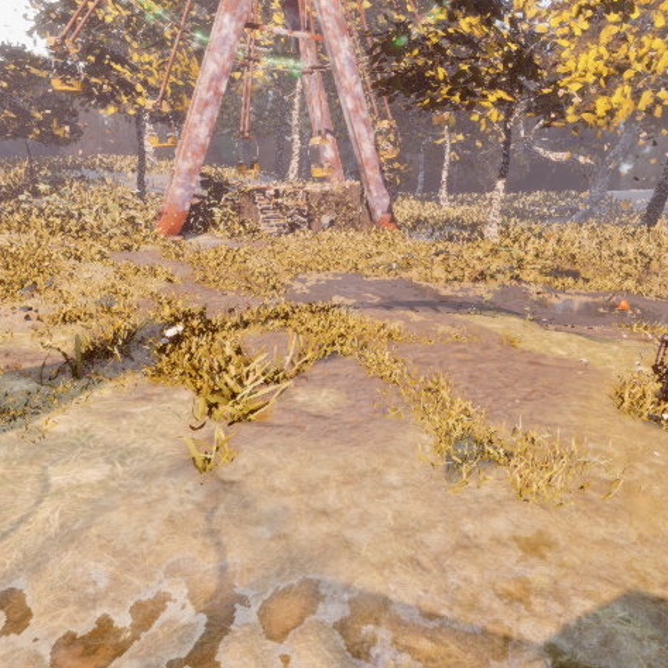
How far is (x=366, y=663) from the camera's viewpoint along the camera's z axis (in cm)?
381

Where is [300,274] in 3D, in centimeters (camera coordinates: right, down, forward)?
(-157, -280, 2170)

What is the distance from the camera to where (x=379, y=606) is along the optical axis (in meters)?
4.32

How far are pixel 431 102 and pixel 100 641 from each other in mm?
24306

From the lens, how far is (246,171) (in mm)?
32003

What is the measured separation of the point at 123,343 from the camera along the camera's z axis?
998cm

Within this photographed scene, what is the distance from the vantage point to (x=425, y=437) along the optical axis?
23.7 ft

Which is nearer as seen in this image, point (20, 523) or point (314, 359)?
point (20, 523)

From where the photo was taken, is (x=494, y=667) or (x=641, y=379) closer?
(x=494, y=667)

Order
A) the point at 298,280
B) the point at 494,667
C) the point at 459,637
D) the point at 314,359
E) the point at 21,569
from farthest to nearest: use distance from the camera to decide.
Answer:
the point at 298,280 → the point at 314,359 → the point at 21,569 → the point at 459,637 → the point at 494,667

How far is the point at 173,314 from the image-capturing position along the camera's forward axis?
12.3m

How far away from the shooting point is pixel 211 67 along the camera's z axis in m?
26.5

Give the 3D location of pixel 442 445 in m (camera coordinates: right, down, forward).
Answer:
(1.66, 1.70, 6.76)

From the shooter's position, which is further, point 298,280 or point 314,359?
point 298,280

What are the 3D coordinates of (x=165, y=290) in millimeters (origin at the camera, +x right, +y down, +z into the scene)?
(-5439, -1406, 15012)

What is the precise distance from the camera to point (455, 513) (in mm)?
5518

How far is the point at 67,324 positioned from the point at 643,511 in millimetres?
12600

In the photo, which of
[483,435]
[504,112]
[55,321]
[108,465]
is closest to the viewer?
[108,465]

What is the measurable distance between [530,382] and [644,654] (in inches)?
237

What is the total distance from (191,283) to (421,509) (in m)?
14.0

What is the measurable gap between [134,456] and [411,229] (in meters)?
32.4

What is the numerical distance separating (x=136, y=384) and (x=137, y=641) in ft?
16.6

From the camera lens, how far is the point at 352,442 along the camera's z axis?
22.8 feet
